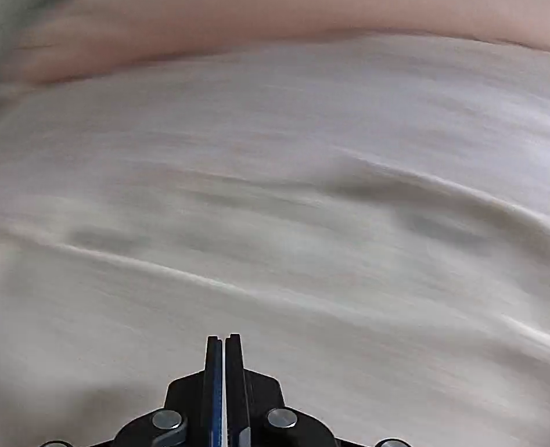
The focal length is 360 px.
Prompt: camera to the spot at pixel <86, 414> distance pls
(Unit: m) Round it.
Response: It's about 0.14 m away.

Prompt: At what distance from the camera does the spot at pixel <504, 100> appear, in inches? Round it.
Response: 15 in or so.

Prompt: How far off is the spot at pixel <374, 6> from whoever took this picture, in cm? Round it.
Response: Roughly 61 cm.

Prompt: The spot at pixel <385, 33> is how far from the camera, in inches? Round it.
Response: 23 in from the camera.

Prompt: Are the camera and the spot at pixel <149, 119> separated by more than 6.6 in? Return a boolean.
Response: true

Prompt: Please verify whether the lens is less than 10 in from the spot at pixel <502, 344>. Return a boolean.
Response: true

